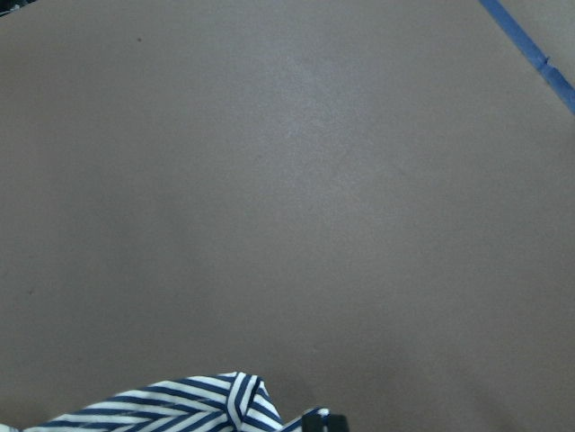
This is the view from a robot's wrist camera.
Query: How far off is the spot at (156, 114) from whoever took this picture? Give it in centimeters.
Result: Roughly 26.8 centimeters from the viewpoint.
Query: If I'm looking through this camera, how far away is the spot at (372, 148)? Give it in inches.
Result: Depth: 9.6 inches.
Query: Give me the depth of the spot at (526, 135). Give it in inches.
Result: Its depth is about 9.2 inches.
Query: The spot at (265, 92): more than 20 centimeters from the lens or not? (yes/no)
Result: Yes
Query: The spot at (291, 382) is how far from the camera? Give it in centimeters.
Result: It's about 20.7 centimeters away.
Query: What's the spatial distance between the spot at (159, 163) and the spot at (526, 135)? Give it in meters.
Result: That's roughly 0.215 meters.
